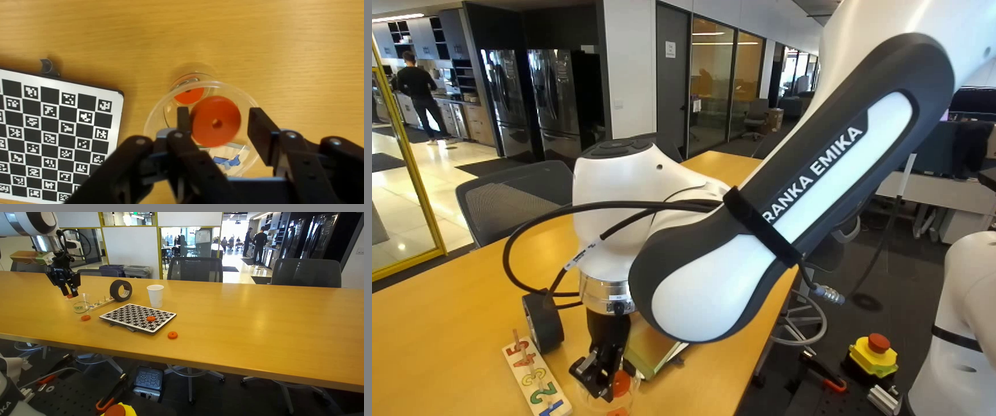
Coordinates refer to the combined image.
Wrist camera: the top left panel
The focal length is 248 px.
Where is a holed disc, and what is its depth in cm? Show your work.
Position in the image: (214, 111)
Endpoints: (215, 95), (217, 146)
Span in pixels = √((217 − 215)² + (146 − 95)²) = 51 px
Physical span ≈ 3.7 cm
Distance = focal length × physical span ÷ span in pixels = 248 × 3.7 ÷ 51 = 18.0 cm
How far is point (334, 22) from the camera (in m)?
0.27
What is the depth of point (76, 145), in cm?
30.5
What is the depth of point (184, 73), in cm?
28.9
